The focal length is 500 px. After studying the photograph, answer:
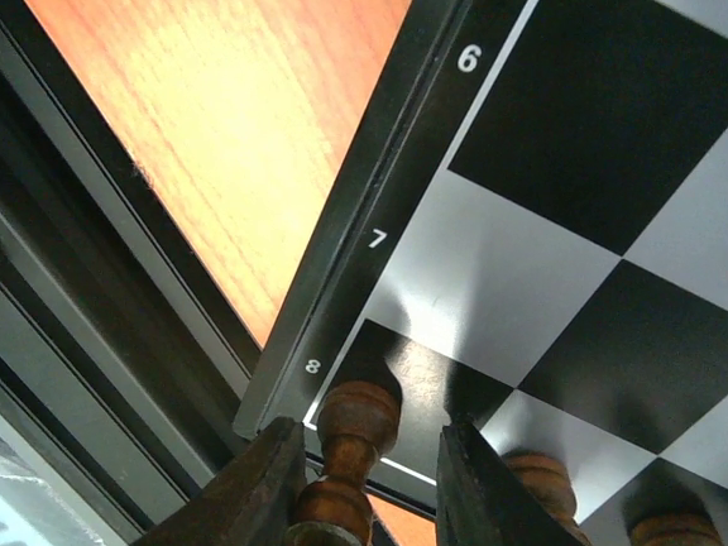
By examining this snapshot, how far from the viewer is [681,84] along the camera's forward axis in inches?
2.57

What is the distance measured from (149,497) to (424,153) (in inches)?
5.98

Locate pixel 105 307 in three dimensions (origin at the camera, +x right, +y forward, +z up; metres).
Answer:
(-0.072, 0.138, -0.010)

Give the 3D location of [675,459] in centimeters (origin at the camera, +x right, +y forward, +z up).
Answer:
(6.0, 9.4, -3.6)

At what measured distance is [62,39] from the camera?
0.09 metres

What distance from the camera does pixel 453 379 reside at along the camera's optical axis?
9.5 centimetres

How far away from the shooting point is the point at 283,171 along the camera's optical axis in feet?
0.32

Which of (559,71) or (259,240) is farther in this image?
(259,240)

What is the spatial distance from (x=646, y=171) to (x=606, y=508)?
0.241 feet

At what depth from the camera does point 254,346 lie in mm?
153

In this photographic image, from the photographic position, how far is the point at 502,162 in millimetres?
75

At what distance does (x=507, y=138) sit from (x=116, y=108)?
0.251 feet

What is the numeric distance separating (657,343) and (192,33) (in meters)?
0.10

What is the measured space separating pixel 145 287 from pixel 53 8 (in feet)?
0.26

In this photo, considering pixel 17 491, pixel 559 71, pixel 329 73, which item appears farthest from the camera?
pixel 17 491

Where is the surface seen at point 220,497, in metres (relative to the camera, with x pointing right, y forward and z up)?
(-0.018, 0.061, -0.028)

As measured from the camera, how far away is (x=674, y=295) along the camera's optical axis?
0.08 meters

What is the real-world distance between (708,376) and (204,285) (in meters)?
0.12

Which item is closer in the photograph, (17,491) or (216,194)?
(216,194)

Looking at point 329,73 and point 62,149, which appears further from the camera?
point 62,149

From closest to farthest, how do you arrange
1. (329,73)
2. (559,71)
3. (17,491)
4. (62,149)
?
(559,71) < (329,73) < (62,149) < (17,491)

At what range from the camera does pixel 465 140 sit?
0.07 metres

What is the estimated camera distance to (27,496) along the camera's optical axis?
0.566ft
